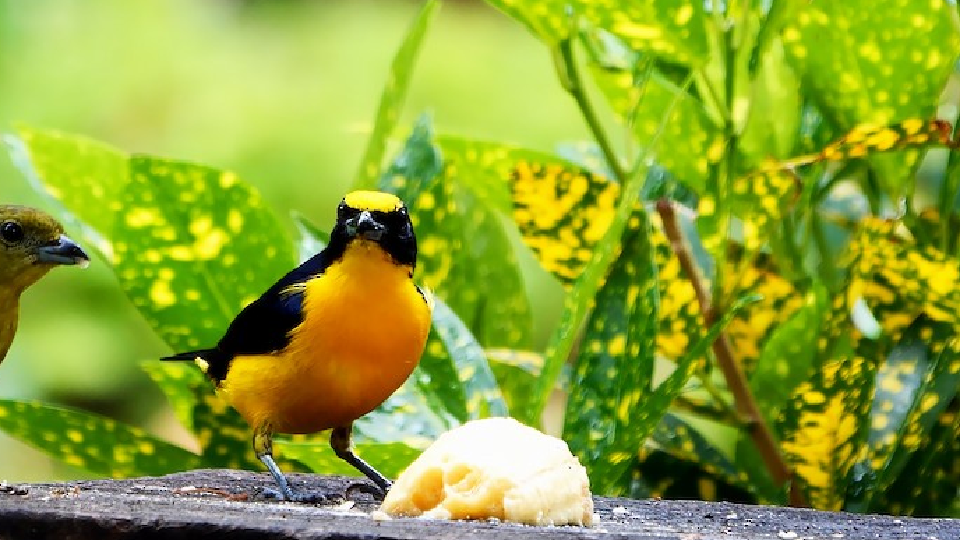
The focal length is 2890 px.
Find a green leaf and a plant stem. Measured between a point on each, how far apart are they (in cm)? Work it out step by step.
Green leaf: pixel (616, 363), depth ≈ 102.1 cm
Plant stem: pixel (730, 360), depth ≈ 106.0 cm
Offset across the image ≈ 4.6 cm
Depth offset = 106.0 − 102.1 = 3.9 cm
Total distance = √(offset across the image² + depth offset²) = √(4.6² + 3.9²) = 6.0 cm
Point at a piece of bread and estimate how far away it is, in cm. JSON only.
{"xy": [496, 477], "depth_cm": 89.4}
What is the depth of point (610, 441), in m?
1.004
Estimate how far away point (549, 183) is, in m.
1.068
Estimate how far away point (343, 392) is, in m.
1.012
